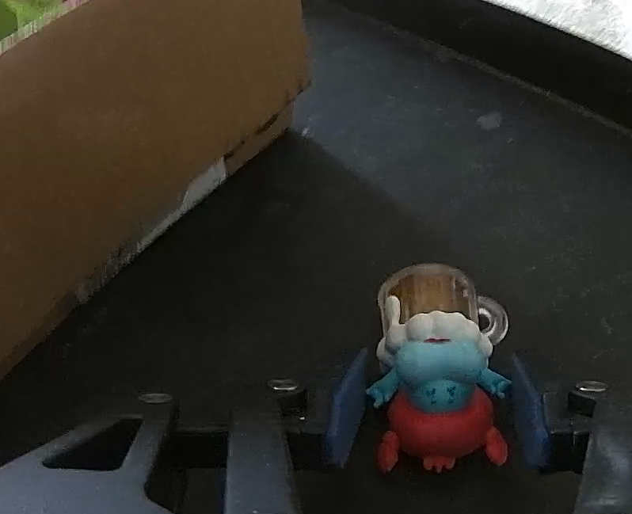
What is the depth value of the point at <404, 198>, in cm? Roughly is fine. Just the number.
21

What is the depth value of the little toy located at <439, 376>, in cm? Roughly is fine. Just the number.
12

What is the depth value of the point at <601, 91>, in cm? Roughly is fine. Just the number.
22

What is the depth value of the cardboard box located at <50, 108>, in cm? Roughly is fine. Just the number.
14

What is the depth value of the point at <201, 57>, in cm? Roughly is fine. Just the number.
17

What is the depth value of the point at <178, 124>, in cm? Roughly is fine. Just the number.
17

